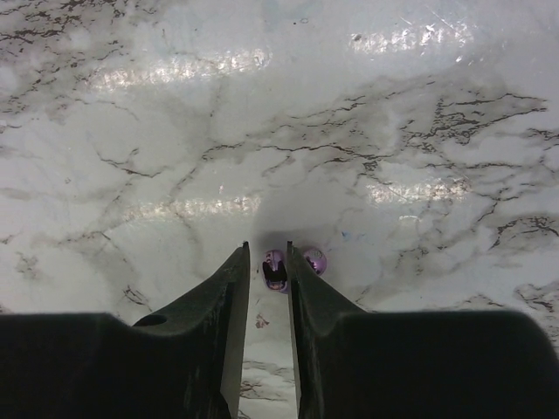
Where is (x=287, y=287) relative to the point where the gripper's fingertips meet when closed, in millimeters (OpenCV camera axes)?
(9, 16, 12)

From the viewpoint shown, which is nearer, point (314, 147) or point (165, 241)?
point (314, 147)

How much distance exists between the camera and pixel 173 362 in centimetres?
4.9

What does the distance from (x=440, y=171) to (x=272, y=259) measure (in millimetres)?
81

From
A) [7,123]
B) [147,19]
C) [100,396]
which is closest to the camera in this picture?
[100,396]

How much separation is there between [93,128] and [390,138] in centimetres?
13.0

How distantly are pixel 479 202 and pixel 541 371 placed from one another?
128mm

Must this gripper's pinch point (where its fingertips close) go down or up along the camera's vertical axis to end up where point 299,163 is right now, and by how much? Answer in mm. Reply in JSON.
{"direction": "up", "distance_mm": 40}

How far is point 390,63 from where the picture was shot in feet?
0.423

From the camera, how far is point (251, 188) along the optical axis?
6.00 inches

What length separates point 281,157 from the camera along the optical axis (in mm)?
146

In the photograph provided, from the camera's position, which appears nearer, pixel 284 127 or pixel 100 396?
pixel 100 396

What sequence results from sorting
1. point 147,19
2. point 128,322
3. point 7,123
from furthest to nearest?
1. point 128,322
2. point 7,123
3. point 147,19

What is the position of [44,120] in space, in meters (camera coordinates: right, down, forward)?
(-0.108, -0.041, 0.154)

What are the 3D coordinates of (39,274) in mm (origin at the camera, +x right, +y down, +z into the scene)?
(-131, 34, 184)

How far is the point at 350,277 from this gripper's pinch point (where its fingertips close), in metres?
0.042

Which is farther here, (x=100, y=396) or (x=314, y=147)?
(x=314, y=147)

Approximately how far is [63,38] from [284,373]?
0.190 metres

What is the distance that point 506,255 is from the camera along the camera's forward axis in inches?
5.83

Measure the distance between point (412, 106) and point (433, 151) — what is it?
0.067 ft

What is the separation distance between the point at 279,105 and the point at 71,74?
9.1cm

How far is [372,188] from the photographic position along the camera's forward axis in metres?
0.146

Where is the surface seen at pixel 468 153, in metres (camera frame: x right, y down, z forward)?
(0.075, -0.023, 0.136)

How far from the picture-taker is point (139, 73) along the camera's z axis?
0.142 m

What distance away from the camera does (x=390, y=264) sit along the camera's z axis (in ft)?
0.513

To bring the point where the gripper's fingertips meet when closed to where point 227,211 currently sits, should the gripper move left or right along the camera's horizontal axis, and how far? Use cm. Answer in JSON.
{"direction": "left", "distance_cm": 1.9}

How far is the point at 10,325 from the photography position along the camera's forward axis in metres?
0.034
